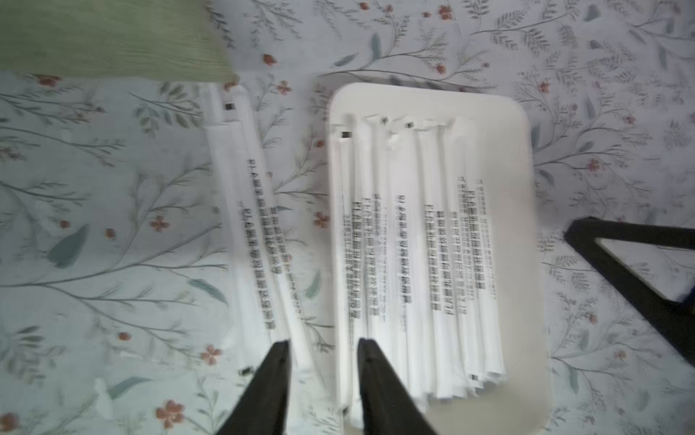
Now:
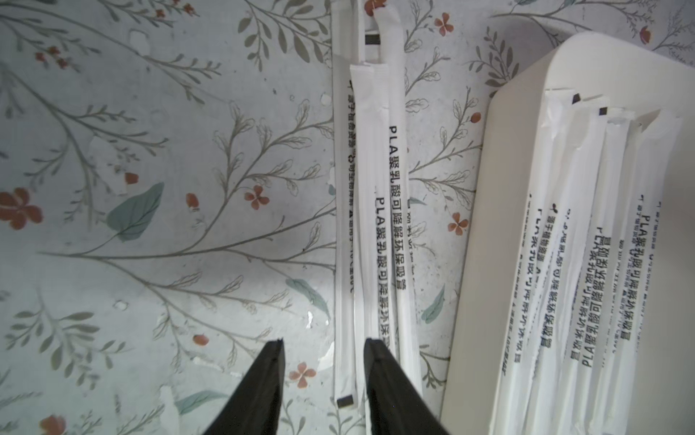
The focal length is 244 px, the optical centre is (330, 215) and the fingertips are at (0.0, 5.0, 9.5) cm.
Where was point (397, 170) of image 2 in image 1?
[260, 188]
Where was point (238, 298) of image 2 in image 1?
[152, 300]
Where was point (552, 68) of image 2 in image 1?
[332, 108]
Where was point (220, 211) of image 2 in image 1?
[132, 237]
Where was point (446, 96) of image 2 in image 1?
[294, 133]
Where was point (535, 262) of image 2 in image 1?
[373, 237]
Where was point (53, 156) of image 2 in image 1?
[8, 217]
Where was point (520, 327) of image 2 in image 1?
[371, 287]
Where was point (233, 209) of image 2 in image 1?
[142, 235]
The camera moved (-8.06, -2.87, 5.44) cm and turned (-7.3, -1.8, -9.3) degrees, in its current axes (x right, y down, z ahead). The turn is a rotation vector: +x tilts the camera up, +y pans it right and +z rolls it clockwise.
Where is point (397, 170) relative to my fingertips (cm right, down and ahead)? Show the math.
In image 1: (260, 188)
Lens distortion: small
With the camera's turn undone = (260, 188) rotated by (7.3, 1.8, 9.3) degrees = (274, 146)
Shift in x = 274 - 397 = -123 px
Pixels from centre = 274 - 330 = -56 px
Depth = (focal length · move right - pixels from centre · move ahead) / shift = (244 · (-8.06) - (-56) · 5.44) / (-123) = (-1966.64 - (-304.64)) / (-123) = -1662 / (-123) = 13.5 cm
Right of the camera ≈ 3.7 cm
Down from the camera ≈ -2.3 cm
From the fingertips = (right, down, depth) - fingertips = (3.7, -2.3, 13.5) - (0.0, 5.0, 9.5) = (3.7, -7.3, 4.0) cm
Is that point where the fingertips would close? no
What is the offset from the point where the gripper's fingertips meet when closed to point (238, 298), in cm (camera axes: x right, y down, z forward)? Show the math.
In image 1: (152, 300)
Lens distortion: small
With the camera's turn undone = (152, 300) rotated by (7.3, 1.8, 9.3) degrees = (160, 238)
Shift in x = 160 - 238 = -78 px
Pixels from centre = 160 - 330 = -170 px
Depth = (focal length · move right - pixels from centre · move ahead) / shift = (244 · (-8.06) - (-170) · 5.44) / (-78) = (-1966.64 - (-924.8)) / (-78) = -1041.84 / (-78) = 13.4 cm
Right of the camera ≈ -5.0 cm
Down from the camera ≈ 4.3 cm
From the fingertips = (right, down, depth) - fingertips = (-5.0, 4.3, 13.4) - (0.0, 5.0, 9.5) = (-5.0, -0.7, 3.9) cm
Is that point where the fingertips would close? no
